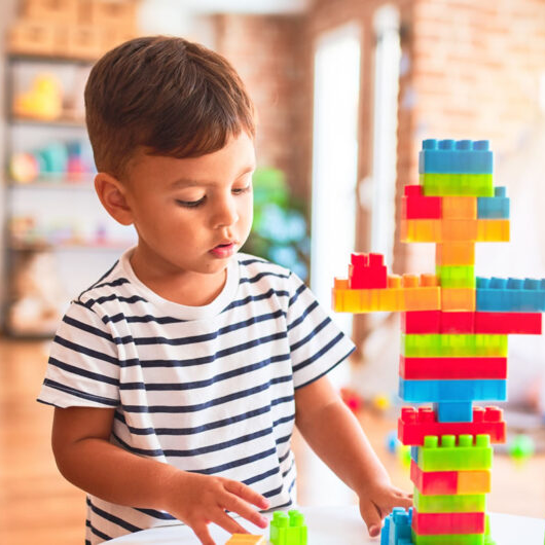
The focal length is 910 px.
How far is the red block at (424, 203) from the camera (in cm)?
66.5
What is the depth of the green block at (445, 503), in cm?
66.7
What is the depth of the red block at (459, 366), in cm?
67.0
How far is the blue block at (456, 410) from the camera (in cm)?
67.9
